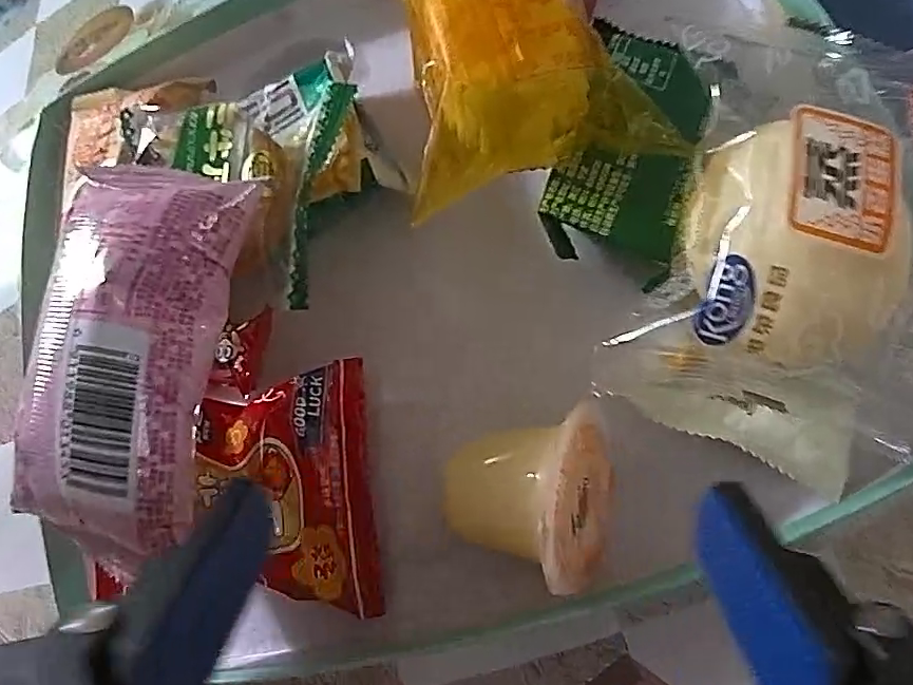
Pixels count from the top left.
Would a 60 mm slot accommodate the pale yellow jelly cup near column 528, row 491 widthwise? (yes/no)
Yes
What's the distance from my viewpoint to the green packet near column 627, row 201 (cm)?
Approximately 16.9 cm
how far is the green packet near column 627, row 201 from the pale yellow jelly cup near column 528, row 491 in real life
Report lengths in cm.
Approximately 8.0 cm
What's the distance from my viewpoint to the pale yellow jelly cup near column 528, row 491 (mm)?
Approximately 148 mm
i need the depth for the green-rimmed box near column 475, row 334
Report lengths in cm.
Approximately 19.4 cm
